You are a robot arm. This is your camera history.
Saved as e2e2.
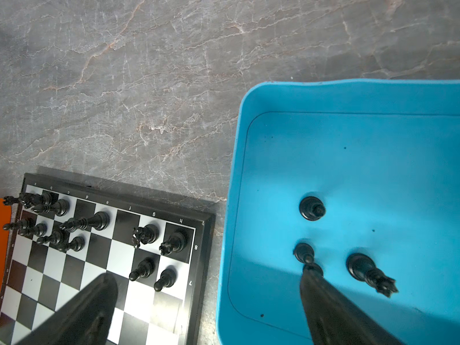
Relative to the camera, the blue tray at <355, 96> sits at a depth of 15.1 cm.
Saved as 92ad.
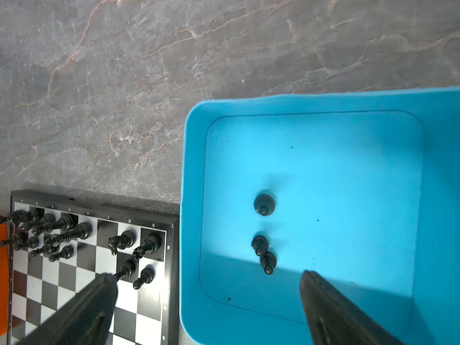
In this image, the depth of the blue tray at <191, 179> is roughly 16.9 cm.
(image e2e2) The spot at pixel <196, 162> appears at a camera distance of 21.1 cm.
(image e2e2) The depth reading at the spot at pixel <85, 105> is 25.0 cm.
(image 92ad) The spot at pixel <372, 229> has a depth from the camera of 18.1 cm.
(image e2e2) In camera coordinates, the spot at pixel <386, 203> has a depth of 17.3 cm.
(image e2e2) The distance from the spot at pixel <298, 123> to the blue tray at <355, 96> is 4.9 cm.
